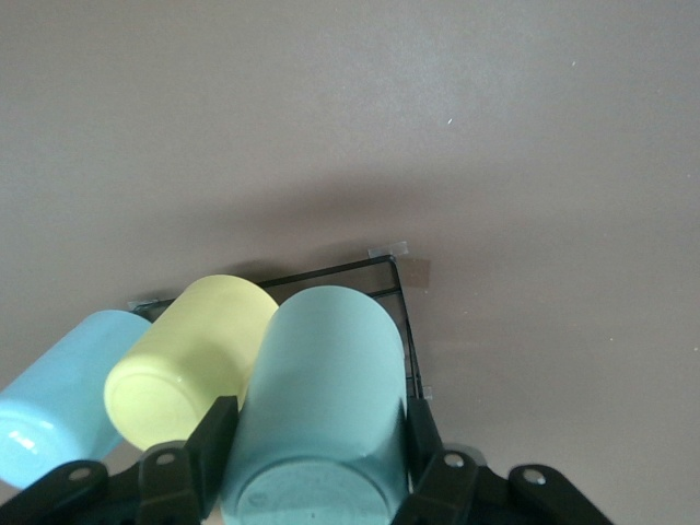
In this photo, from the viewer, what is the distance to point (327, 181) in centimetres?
31.7

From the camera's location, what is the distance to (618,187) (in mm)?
309

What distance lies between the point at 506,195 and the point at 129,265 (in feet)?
0.995

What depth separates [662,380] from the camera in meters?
0.353

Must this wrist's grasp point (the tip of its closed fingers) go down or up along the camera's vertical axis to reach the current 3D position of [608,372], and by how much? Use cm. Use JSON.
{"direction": "down", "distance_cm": 3.1}

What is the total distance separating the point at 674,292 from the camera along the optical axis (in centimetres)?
33.0

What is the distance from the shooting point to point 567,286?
1.092 feet

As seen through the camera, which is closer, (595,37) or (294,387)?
(294,387)

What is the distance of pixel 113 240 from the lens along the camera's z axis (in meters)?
0.338

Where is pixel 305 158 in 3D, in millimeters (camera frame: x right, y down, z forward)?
(-35, -79, 313)

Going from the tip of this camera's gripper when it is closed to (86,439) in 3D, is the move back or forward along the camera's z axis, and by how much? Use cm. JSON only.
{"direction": "forward", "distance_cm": 4.8}

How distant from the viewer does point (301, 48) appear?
29.2 centimetres

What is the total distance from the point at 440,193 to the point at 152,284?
0.798 ft

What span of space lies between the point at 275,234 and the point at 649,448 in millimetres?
378

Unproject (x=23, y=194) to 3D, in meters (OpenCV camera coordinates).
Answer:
(-0.260, -0.055, 0.331)

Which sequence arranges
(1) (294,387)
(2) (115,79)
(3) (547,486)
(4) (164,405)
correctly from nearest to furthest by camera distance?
1. (3) (547,486)
2. (1) (294,387)
3. (4) (164,405)
4. (2) (115,79)

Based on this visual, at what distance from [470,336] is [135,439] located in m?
0.251

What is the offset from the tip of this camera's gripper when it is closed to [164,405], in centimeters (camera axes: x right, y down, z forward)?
(-7.8, 0.7, 3.4)

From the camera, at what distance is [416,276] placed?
1.103ft

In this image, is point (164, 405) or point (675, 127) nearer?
point (164, 405)

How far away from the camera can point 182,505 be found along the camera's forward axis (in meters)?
0.090

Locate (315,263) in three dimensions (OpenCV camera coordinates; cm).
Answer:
(-2.9, -0.1, 33.6)

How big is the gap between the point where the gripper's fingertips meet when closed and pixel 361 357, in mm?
27

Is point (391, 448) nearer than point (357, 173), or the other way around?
point (391, 448)

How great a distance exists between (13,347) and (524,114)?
1.524 ft

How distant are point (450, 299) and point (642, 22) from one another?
0.749 ft

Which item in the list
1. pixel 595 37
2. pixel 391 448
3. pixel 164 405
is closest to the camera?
pixel 391 448
